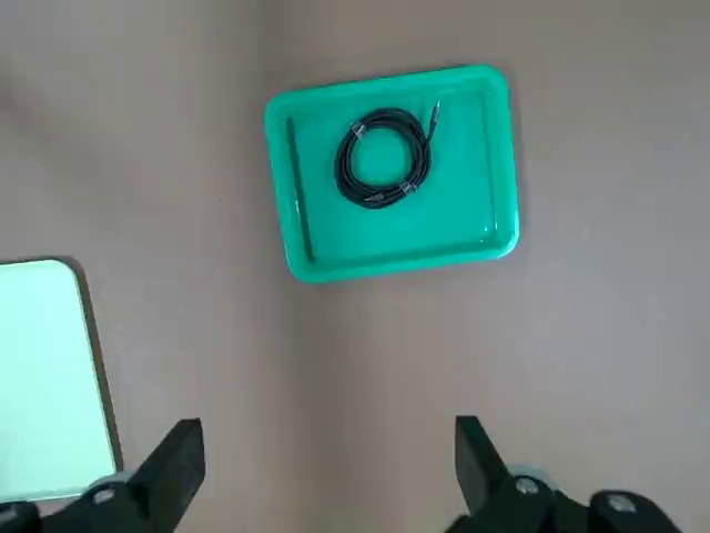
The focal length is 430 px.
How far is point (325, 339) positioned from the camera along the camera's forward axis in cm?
65.6

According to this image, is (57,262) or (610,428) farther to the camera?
(610,428)

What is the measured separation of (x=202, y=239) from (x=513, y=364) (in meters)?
0.508

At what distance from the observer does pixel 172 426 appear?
677 millimetres

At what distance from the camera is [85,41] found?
59.0 centimetres

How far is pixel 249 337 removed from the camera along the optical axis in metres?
0.655

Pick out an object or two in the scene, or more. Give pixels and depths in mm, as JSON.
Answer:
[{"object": "green tray", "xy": [480, 167], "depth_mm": 617}]

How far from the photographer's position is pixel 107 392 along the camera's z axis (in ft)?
2.189

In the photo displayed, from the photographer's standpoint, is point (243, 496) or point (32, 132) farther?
point (243, 496)

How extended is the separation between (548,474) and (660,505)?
0.638 ft

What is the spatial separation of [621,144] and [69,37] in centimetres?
79.0

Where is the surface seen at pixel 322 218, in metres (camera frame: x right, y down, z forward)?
(-0.050, -0.073, 0.628)

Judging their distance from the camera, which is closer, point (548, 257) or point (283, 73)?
point (283, 73)

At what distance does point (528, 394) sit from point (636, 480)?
237mm

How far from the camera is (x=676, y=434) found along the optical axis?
2.232ft

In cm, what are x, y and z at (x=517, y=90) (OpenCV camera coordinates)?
(22.6, -25.0, 60.0)

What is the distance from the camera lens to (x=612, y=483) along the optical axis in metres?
0.694

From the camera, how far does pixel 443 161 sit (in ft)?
2.021
